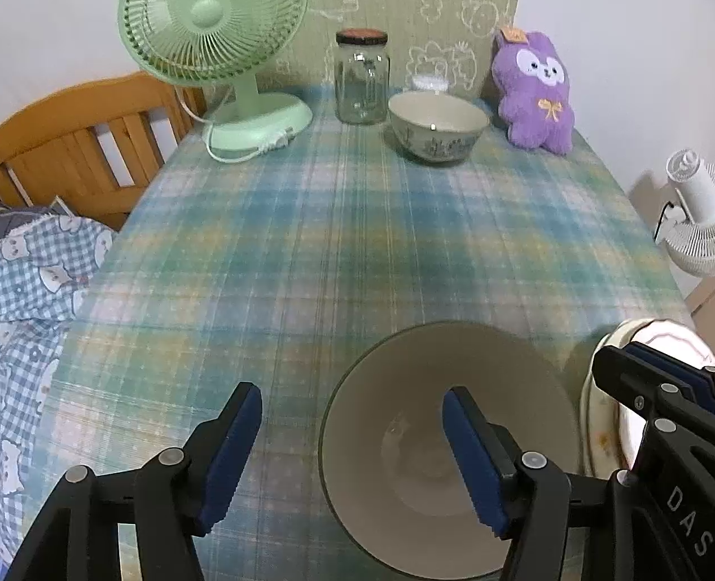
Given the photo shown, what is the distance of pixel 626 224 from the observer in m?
0.374

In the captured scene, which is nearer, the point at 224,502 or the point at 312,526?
the point at 224,502

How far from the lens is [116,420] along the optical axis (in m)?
0.217

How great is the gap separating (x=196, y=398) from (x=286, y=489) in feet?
0.321

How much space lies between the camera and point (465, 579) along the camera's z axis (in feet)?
0.345

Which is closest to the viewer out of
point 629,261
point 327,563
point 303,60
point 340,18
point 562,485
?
point 562,485

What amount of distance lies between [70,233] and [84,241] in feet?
0.159

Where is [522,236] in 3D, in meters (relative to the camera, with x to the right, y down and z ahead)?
(0.180, -0.060, 0.345)

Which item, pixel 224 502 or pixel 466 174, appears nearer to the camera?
pixel 224 502

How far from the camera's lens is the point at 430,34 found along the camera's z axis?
1.507 feet

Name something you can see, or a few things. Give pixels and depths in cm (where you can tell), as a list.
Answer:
- wooden headboard (62, 141)
- floral bowl (435, 132): 34.5 cm
- green fan (212, 18): 25.1 cm
- purple plush toy (538, 91): 41.2 cm
- glass jar (362, 76)
- white fan (713, 220)

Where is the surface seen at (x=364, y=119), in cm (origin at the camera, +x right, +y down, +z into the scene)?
(1.2, -25.3, 47.0)

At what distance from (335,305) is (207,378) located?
121mm

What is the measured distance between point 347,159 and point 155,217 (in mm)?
249

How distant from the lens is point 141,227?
1.141 ft

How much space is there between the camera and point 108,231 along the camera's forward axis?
2.155ft

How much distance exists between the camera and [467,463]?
8.7 cm

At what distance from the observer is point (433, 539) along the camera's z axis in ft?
0.425
